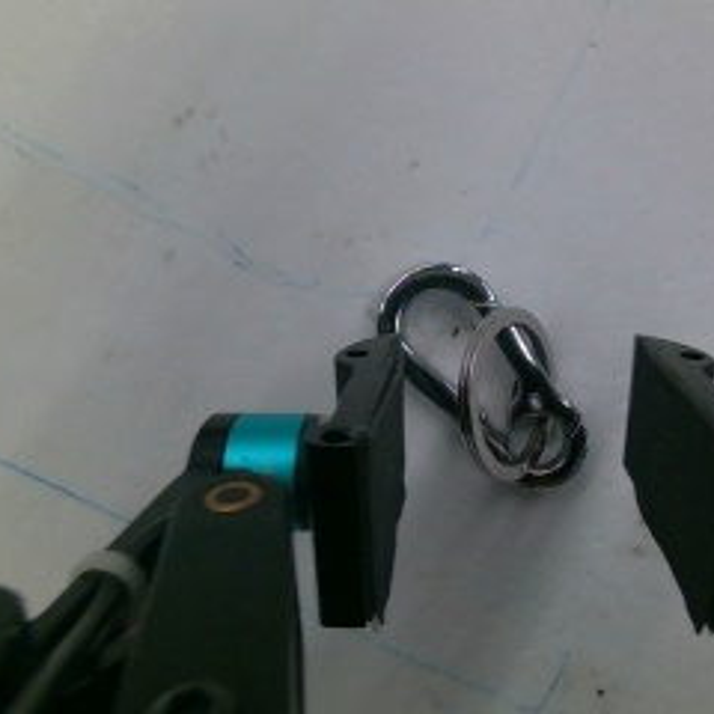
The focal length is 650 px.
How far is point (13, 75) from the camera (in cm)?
11.8
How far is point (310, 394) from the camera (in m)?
0.123
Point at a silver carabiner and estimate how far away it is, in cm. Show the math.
Position in the image: (539, 409)
Edge pixels: (411, 272), (573, 474)
Size in the image = √((573 - 411)² + (474 - 272)²) = 259 px
True size ≈ 5.0 cm
Distance from the camera = focal length · true size / size in the image = 650 · 5.0 / 259 = 12.5 cm
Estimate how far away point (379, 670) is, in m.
0.123
